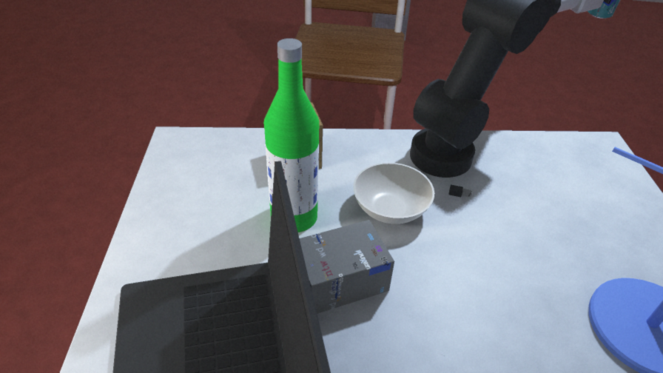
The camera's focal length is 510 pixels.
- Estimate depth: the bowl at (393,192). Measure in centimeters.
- The bowl at (393,192) sits about 86.4 cm away.
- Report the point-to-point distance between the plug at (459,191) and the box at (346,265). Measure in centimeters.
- I'd say 29.1 cm.
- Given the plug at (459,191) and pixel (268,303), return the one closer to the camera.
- Pixel (268,303), it seems.
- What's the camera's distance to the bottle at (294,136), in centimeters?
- It's roughly 67.0 cm from the lens.
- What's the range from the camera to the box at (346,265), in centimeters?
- 66.7 cm from the camera.
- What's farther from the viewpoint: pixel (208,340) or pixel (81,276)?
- Pixel (81,276).
